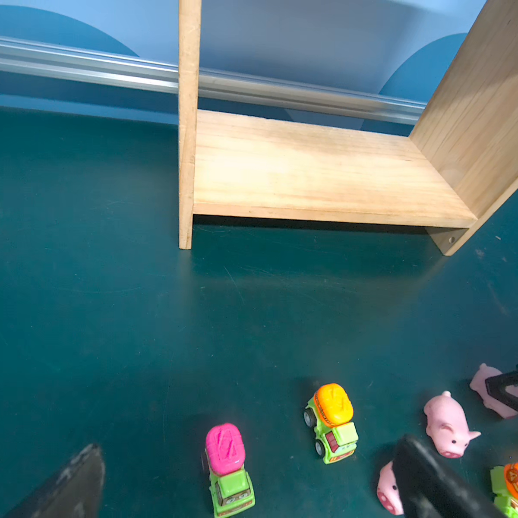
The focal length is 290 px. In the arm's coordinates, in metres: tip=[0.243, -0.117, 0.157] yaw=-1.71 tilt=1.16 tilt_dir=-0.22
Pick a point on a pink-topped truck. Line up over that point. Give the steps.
Pink-topped truck: pixel (226, 466)
Spot straight below the gripper: (203, 504)
Gap right in the picture ≈ 0.012 m
Gap up in the picture ≈ 0.017 m
Picture right, in the arm's axes = (cos(yaw), sin(yaw)) = (cos(-1.71), sin(-1.71)) = (-0.139, -0.990)
Picture up, in the arm's axes = (-sin(yaw), cos(yaw)) = (0.990, -0.139)
Move = gap right × picture right + gap up × picture up = 0.012 × (-0.139, -0.990) + 0.017 × (0.990, -0.139) = (0.015, -0.014) m
Goal = tip + move = (0.243, -0.117) + (0.015, -0.014) = (0.258, -0.131) m
Length of the move = √(0.015² + (-0.014)²) = 0.021 m
Lined up before moving (within 0.02 m)? 0.021 ≥ 0.02, so no
